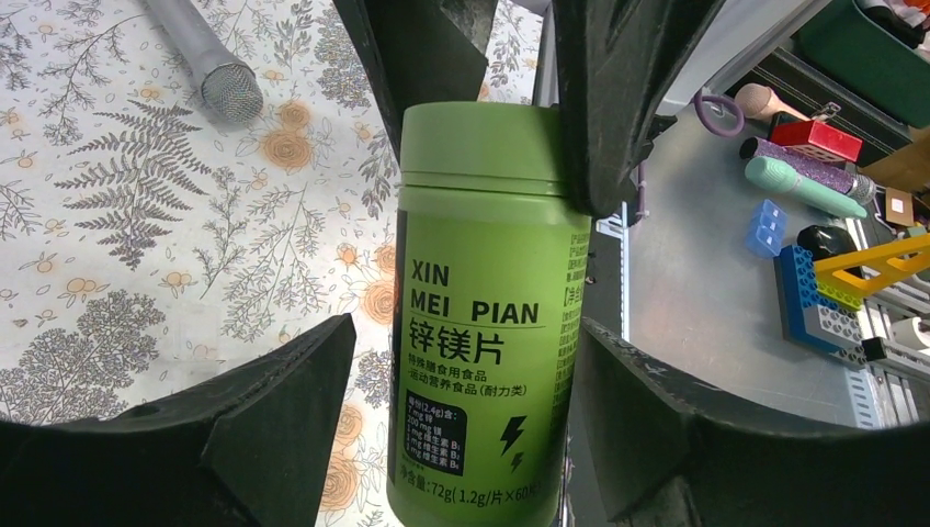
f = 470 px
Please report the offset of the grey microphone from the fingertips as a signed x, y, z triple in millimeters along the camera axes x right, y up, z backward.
(-203, 181, -246)
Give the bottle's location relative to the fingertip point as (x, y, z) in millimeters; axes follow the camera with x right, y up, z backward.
(8, 27, 49)
